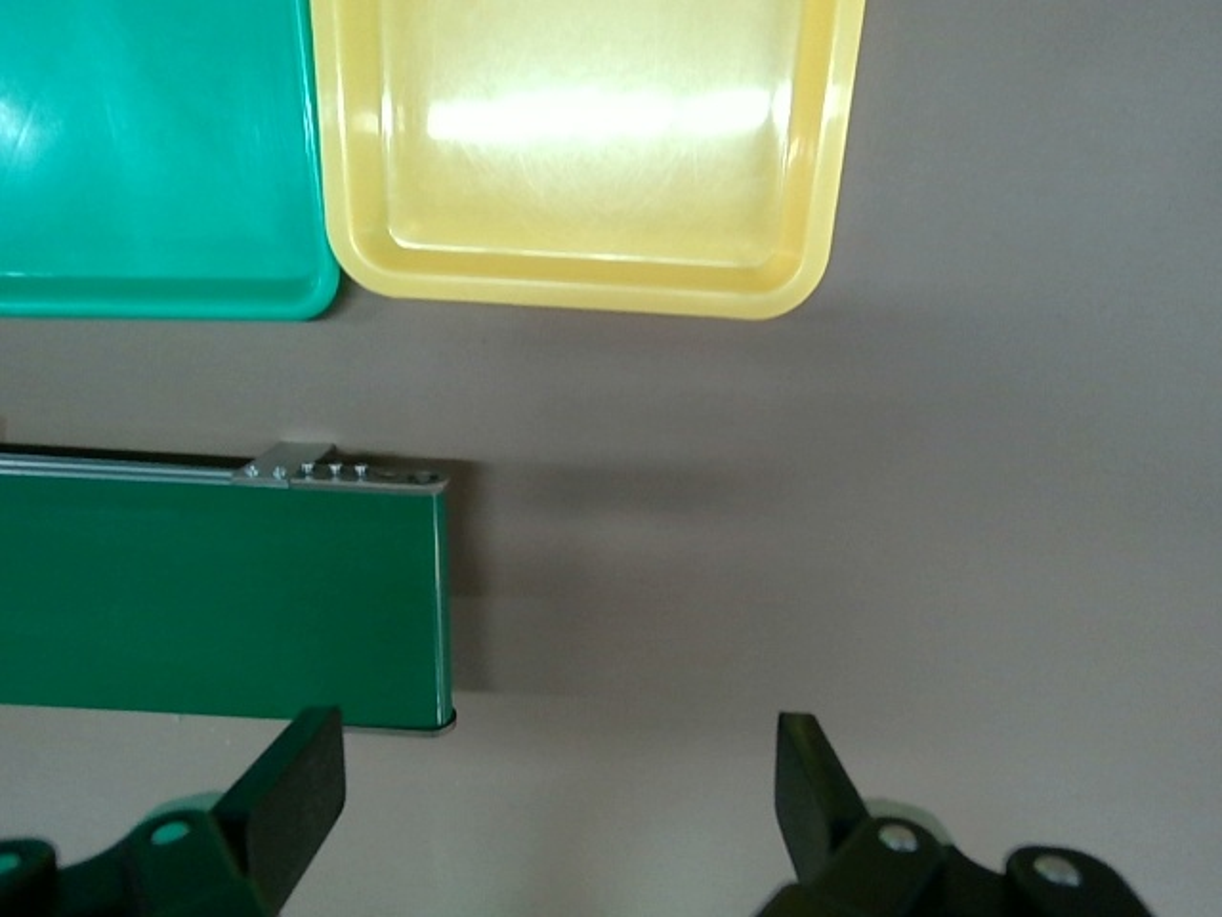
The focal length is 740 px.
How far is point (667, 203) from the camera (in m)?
0.403
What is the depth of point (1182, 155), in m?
0.387
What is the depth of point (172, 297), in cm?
40.9
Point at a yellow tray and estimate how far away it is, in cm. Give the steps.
Location: (579, 153)
Endpoints: (323, 159), (841, 159)
Size in pixels = 841 − 323 = 518 px
Physical size ≈ 26.2 cm
Depth = focal length × physical size / size in pixels = 740 × 26.2 / 518 = 37.4 cm
